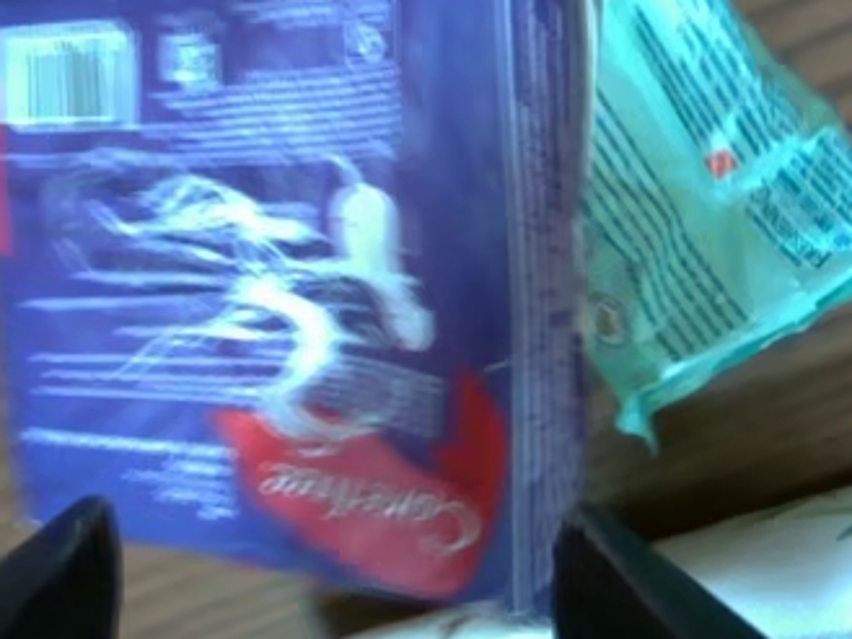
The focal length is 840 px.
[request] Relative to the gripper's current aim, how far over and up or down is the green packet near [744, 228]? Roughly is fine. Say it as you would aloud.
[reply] eight centimetres to the right / zero centimetres up
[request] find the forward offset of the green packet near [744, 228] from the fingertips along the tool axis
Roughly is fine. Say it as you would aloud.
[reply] nine centimetres
